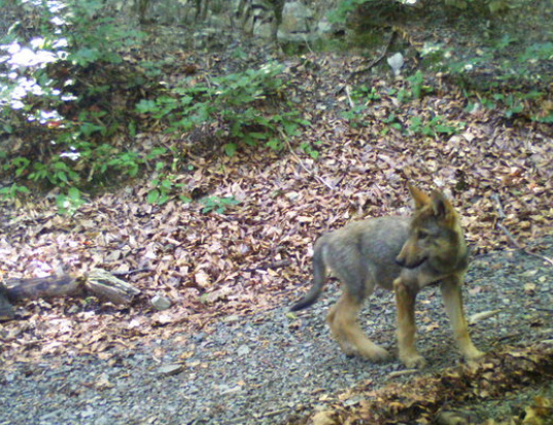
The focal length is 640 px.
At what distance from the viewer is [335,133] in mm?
9499

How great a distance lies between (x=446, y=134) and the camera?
922 centimetres

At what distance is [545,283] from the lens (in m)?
5.95

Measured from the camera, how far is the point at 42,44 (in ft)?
30.5

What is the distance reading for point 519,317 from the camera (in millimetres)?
5402

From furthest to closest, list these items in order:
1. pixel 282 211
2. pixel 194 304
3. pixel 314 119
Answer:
1. pixel 314 119
2. pixel 282 211
3. pixel 194 304

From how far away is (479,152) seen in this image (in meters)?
8.90

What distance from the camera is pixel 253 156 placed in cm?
920

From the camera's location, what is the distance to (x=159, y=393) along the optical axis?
5.22m

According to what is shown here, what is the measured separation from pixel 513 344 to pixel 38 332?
461 cm

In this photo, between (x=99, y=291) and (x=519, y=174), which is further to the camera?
(x=519, y=174)

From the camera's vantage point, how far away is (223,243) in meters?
7.83

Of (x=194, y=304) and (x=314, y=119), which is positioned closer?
(x=194, y=304)

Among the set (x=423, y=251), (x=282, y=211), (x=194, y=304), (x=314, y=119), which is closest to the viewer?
(x=423, y=251)

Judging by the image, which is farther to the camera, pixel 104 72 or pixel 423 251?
pixel 104 72

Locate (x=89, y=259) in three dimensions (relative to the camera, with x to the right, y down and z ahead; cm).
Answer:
(-226, 58, 779)

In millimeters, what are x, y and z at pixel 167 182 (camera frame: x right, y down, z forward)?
(-1460, -391, 8697)

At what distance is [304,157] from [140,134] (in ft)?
7.92

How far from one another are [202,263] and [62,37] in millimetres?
4322

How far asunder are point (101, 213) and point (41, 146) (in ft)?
4.86

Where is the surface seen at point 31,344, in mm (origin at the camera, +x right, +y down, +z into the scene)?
(-2449, 1319, 6385)

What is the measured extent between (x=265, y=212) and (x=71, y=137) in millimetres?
3000

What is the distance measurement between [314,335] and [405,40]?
6423 mm
